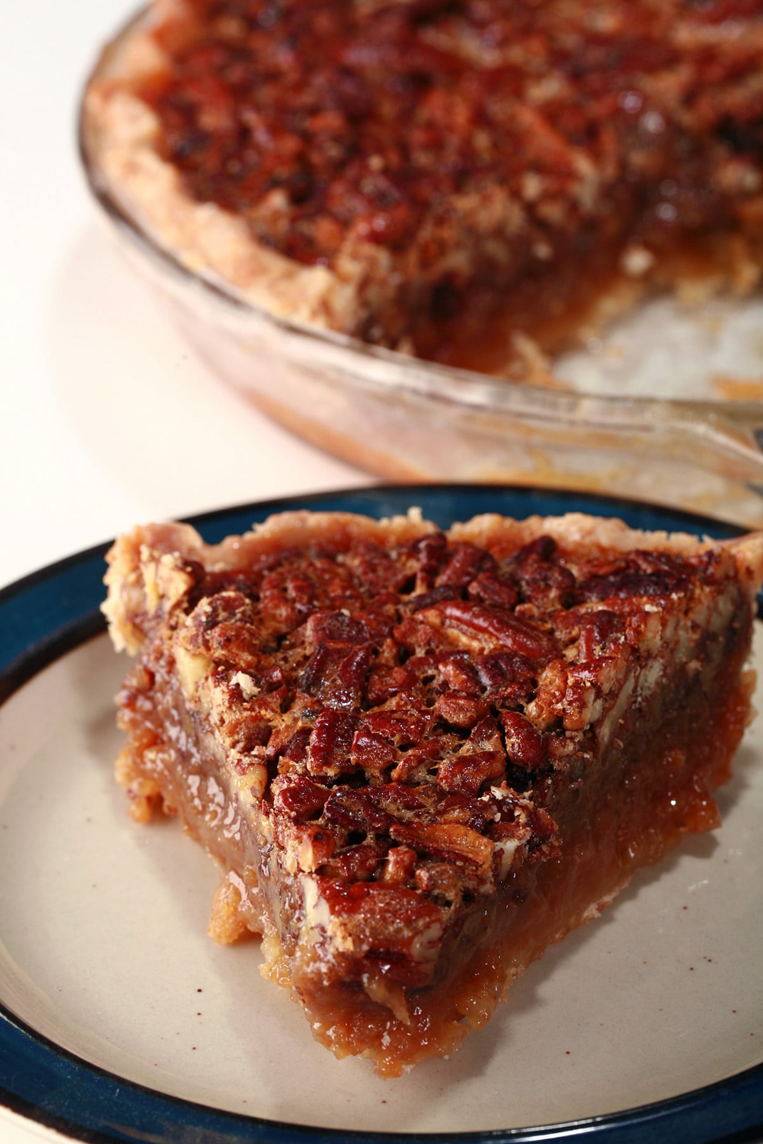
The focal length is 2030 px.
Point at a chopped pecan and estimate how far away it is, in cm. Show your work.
Position in the image: (499, 629)
Edges: (430, 609), (558, 653)
Size in pixels = √((558 - 430)² + (653 - 609)²) = 135 px
Real size ≈ 2.2 cm
Depth = focal length · real size / size in pixels = 2030 · 2.2 / 135 = 33.1 cm
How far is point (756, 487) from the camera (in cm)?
40.4
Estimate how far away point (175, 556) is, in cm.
34.4
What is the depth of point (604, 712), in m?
0.324
